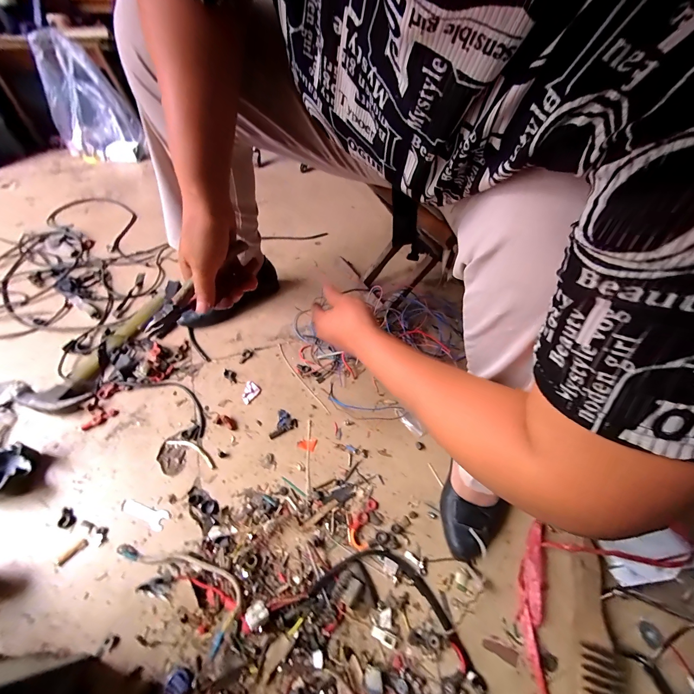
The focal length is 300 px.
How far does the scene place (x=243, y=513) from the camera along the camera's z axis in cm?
44.9

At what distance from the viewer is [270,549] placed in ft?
1.40

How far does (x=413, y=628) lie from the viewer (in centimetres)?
38.4

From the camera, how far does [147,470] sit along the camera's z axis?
0.48 meters

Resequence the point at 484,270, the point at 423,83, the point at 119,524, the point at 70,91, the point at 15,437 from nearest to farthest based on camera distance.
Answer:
the point at 423,83 < the point at 484,270 < the point at 119,524 < the point at 15,437 < the point at 70,91

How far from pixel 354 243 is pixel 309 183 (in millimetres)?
463

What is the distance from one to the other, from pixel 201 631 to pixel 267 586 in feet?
0.28

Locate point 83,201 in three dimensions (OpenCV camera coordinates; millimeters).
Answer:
(-841, -462, 963)

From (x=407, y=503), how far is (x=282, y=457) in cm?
21.3

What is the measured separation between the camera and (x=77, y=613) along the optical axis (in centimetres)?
37.6

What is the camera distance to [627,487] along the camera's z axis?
0.501ft

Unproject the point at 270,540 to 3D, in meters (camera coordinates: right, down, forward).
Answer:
(-0.109, 0.277, 0.432)

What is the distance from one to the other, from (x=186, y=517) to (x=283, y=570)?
16.4 centimetres

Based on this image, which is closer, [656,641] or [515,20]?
[515,20]

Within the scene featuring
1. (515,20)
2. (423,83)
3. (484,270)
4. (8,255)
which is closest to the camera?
(515,20)

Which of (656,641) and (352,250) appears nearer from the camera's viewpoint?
(656,641)

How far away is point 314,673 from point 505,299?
0.47m

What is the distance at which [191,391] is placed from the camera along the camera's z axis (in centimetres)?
56.6

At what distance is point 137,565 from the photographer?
40.6cm

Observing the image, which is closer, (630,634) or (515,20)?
(515,20)

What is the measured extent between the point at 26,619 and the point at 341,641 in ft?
1.27

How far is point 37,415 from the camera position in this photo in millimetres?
527

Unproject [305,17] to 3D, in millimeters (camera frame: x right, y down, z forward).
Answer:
(-29, -229, 210)
